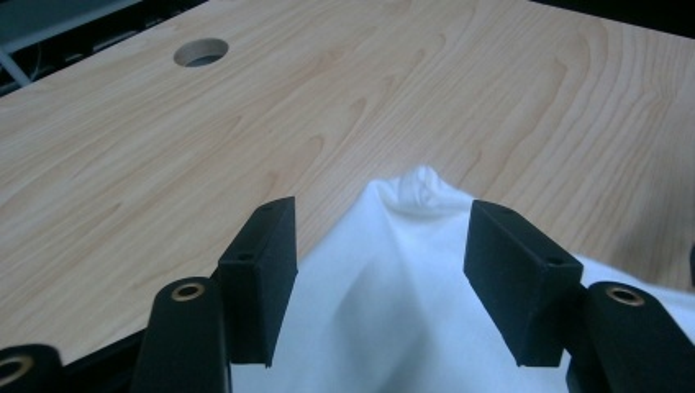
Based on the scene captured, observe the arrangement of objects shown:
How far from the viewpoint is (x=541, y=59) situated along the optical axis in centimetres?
28.7

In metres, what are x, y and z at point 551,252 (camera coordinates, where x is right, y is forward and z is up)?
(0.040, 0.069, -0.011)

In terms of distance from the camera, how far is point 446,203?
196 millimetres

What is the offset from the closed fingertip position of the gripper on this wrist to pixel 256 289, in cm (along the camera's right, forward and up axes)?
(-2.7, -4.6, -1.0)

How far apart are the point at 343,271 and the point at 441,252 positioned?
50mm

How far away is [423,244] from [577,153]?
123 millimetres

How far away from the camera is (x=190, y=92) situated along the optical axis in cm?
28.4

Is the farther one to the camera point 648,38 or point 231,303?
point 648,38

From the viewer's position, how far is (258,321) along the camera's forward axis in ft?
0.226

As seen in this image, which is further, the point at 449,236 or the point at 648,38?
the point at 648,38

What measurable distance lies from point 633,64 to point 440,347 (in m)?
0.279

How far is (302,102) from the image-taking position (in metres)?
0.268

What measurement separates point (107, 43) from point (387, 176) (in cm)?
209.9

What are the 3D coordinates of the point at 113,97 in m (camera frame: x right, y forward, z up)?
(-0.189, 0.285, 0.081)

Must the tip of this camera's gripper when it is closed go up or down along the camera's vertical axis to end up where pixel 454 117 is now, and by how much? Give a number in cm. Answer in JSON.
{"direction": "up", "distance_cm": 6.3}

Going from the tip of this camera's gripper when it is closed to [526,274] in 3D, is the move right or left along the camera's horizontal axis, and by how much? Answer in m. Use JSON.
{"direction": "right", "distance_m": 0.026}

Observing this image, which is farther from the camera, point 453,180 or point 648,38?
point 648,38

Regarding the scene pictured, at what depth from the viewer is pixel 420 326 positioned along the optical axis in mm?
158

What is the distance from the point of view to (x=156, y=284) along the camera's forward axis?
0.180 metres

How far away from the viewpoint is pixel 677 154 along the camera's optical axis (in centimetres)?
21.6

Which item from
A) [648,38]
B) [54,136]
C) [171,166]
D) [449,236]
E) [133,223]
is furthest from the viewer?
[648,38]

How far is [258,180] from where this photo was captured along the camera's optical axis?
221 mm

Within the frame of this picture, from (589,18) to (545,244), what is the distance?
0.355 metres

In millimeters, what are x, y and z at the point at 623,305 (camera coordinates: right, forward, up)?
(48, 61, -19)

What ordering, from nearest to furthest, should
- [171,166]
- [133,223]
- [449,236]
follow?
[449,236]
[133,223]
[171,166]

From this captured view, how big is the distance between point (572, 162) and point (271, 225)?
20.6 centimetres

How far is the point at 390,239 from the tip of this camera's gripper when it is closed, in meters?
0.075
